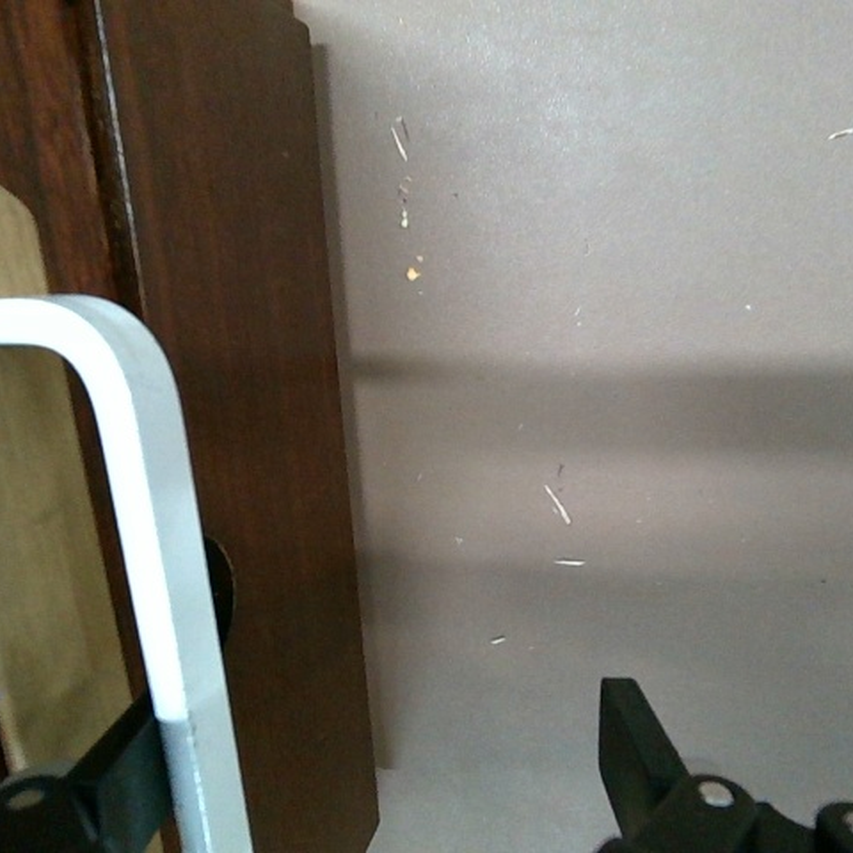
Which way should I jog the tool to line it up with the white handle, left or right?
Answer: Left
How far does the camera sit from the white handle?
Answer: 113 mm
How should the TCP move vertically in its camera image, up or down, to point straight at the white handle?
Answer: Up
